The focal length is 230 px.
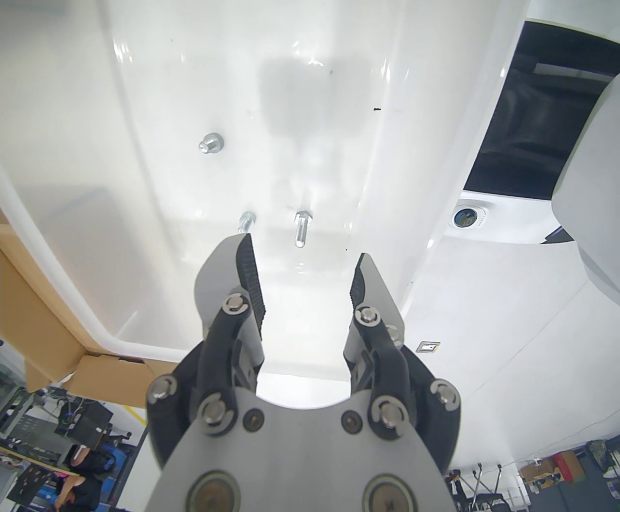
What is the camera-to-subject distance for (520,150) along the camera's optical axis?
1.508 feet

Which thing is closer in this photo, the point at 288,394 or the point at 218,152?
the point at 218,152

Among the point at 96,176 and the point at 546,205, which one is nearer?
the point at 96,176

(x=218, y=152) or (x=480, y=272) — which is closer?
(x=218, y=152)

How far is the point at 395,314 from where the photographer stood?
9.7 cm

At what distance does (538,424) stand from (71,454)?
17.493 feet

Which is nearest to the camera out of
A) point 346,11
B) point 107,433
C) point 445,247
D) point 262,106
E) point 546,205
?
point 346,11

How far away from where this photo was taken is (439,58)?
5.03 inches

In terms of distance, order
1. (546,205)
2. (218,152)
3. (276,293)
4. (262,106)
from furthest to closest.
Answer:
(546,205) → (276,293) → (218,152) → (262,106)

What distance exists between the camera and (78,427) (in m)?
2.372

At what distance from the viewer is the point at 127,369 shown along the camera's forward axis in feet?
1.194

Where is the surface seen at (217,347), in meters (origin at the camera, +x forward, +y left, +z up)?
(0.073, 0.027, -0.028)

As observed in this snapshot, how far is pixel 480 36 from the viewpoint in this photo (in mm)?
119

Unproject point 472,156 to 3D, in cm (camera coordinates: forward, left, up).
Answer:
(15.9, -12.1, 7.3)

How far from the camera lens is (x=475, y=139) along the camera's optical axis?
5.99 inches

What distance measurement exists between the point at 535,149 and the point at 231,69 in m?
0.627

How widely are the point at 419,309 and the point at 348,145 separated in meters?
1.291

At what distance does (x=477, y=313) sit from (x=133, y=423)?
397.1cm

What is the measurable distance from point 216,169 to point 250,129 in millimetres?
41

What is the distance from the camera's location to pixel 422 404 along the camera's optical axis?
0.226 ft

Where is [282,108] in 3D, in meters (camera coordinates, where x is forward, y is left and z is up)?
(0.150, 0.013, 0.099)

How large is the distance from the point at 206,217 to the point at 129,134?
8.1cm

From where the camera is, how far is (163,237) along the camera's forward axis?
8.72 inches
